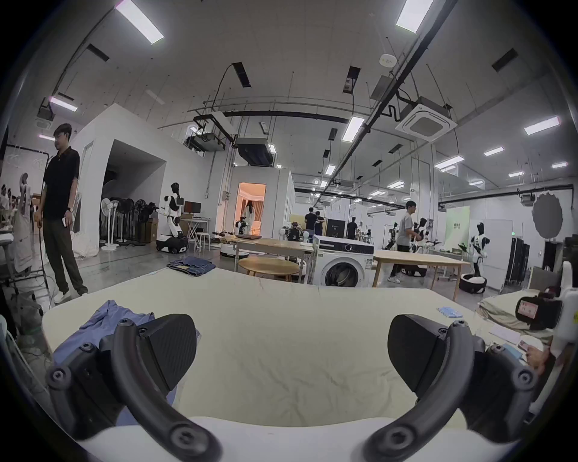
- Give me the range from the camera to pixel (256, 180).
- Pixel (256, 180) sits about 6.42 m away.
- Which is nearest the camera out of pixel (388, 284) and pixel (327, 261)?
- Pixel (327, 261) is closer.
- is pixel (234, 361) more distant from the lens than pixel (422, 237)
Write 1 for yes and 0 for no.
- 0
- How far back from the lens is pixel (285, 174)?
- That's 6.41 m.
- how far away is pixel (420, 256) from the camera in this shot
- 1.97 m.
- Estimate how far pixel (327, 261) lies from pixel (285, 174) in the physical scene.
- 5.46 m or so.
